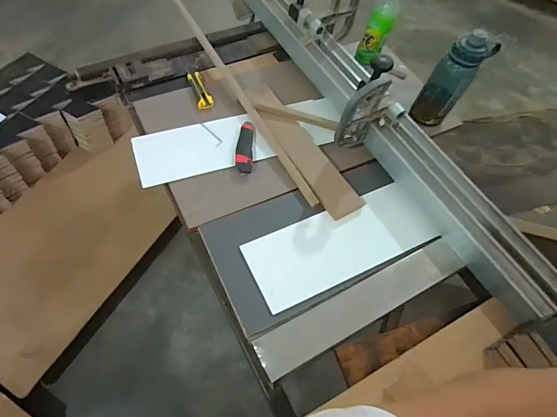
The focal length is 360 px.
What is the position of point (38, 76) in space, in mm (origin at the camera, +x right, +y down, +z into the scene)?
(-1083, -596, 1547)

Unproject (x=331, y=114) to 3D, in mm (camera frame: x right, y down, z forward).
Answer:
(128, -230, 897)

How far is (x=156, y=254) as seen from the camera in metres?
1.525

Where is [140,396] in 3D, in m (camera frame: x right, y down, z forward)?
(-0.541, 0.738, 1.373)

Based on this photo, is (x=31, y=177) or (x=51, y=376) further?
(x=31, y=177)

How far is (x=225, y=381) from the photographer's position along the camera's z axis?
4.570 feet

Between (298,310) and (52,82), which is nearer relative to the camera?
(298,310)

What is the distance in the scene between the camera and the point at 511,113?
2.358m

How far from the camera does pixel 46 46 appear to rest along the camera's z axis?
1.995 m

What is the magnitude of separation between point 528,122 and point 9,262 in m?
2.807

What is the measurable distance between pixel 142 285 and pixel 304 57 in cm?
111.4

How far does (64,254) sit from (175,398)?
2.568 feet

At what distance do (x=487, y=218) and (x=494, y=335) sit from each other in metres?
0.215

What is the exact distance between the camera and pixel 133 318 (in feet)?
4.737

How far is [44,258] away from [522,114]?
2643mm

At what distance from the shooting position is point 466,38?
80.0 centimetres

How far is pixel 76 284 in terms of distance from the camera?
1509 mm

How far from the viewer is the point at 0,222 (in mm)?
1462

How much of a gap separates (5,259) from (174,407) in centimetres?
95.4

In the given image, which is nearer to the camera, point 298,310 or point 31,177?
point 298,310

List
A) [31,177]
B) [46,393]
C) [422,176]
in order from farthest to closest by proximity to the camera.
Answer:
1. [31,177]
2. [46,393]
3. [422,176]

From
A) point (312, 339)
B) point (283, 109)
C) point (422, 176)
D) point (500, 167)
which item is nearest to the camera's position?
point (312, 339)

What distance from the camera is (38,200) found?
152.7cm
